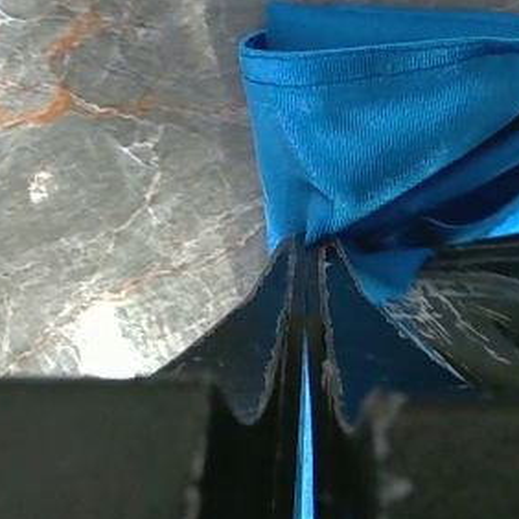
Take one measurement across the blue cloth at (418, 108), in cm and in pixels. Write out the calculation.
True size: about 5.4 cm
Edge pixels: (409, 284), (424, 12)
Size in the image = sqrt((424 - 409)^2 + (284 - 12)^2) = 272 px
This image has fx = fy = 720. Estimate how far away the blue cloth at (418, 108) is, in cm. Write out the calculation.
Distance = focal length * true size / size in the image = 720 * 5.4 / 272 = 14.3 cm
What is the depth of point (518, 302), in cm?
11.5
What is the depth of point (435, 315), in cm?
14.4
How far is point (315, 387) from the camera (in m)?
0.081
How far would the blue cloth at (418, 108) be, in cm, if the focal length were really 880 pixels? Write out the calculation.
Distance = focal length * true size / size in the image = 880 * 5.4 / 272 = 17.5 cm
